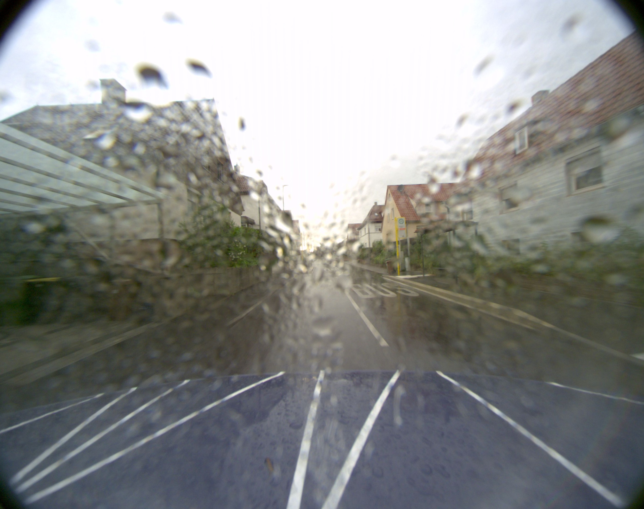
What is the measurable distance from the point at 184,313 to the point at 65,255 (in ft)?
20.4

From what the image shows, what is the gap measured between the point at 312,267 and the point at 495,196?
1920 cm

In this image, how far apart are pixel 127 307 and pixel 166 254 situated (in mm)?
3454

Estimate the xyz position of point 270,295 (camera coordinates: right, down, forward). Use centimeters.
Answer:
(-219, 161, 943)

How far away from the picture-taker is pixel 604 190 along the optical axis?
6.83 meters

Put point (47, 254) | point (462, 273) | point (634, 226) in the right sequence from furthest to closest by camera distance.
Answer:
point (462, 273)
point (47, 254)
point (634, 226)

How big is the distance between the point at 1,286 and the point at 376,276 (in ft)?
90.0

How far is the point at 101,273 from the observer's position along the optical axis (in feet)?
18.1

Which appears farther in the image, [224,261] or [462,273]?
[462,273]

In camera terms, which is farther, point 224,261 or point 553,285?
point 224,261

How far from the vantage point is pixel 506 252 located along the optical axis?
10715 mm

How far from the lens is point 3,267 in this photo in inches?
249

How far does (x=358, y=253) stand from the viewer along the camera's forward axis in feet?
146

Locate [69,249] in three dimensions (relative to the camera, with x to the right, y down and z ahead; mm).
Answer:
(-9248, -284, 8245)

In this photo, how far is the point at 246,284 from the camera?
33.9 ft

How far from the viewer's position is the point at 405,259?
56.5 ft

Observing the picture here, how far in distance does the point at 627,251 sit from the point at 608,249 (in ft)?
1.08

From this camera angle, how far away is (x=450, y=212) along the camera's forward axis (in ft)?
48.9

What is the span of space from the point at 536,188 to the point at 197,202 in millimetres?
14429

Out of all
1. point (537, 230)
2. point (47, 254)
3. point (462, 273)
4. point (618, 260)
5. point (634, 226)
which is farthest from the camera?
point (462, 273)

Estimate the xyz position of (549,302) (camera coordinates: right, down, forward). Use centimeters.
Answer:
(627, 126, 627)

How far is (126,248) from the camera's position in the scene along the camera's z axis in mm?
8254

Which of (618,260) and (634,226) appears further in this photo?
(634,226)
